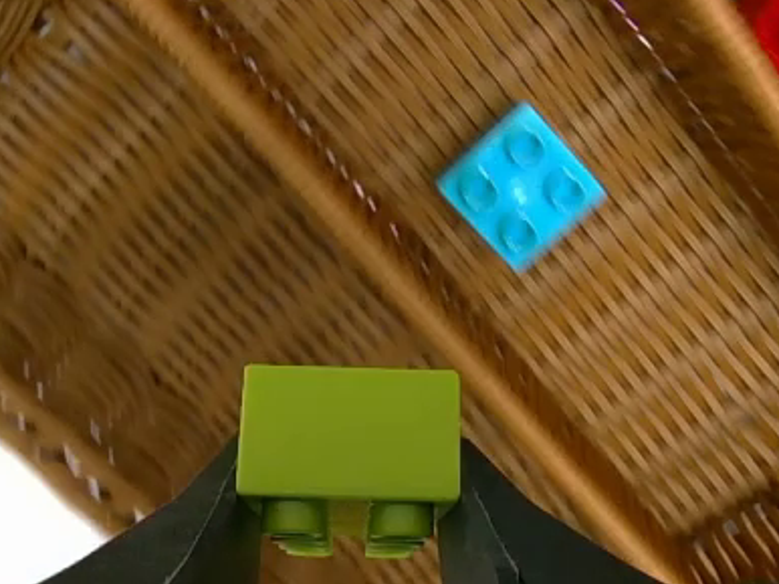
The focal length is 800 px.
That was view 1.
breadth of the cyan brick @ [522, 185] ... 3 cm
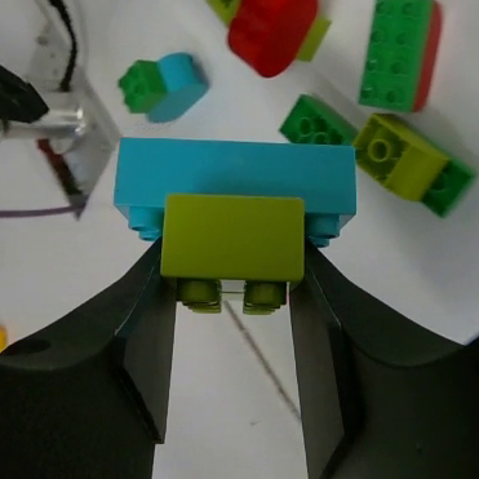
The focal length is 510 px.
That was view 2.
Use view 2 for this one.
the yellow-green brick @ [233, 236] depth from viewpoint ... 11 cm
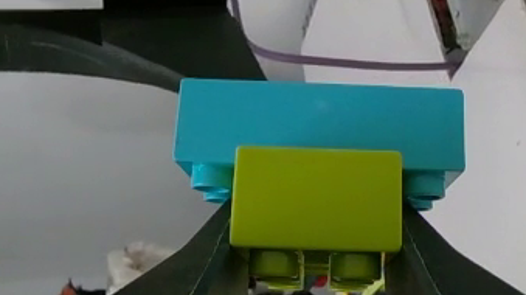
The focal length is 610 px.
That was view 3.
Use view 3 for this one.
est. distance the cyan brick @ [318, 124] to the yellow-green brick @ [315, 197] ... 2 cm
